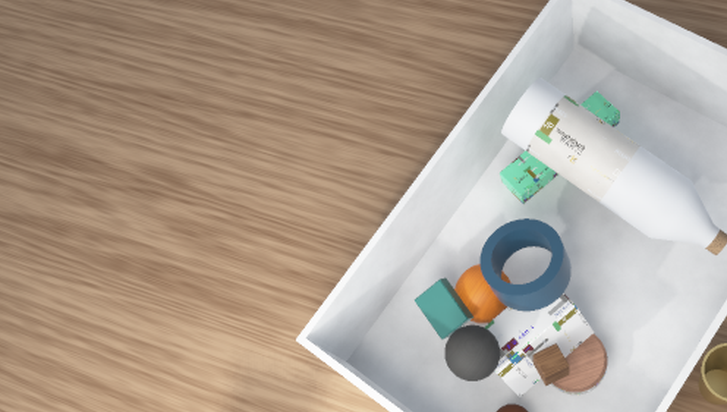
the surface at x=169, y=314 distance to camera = 1.21 meters
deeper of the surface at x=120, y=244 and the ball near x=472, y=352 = the surface at x=120, y=244
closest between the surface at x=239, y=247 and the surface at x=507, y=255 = the surface at x=507, y=255
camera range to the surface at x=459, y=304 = 1.00 meters
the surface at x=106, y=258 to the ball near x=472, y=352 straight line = 0.66 meters
